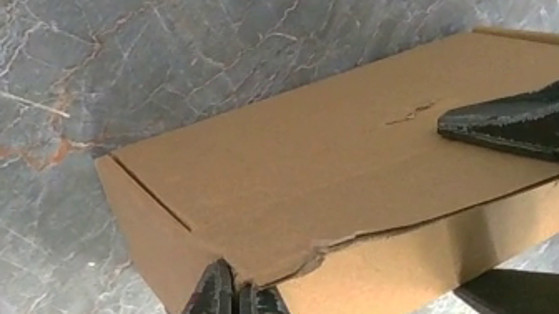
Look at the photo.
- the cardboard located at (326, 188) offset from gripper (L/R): right: 2.6 cm
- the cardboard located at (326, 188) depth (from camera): 18.9 cm
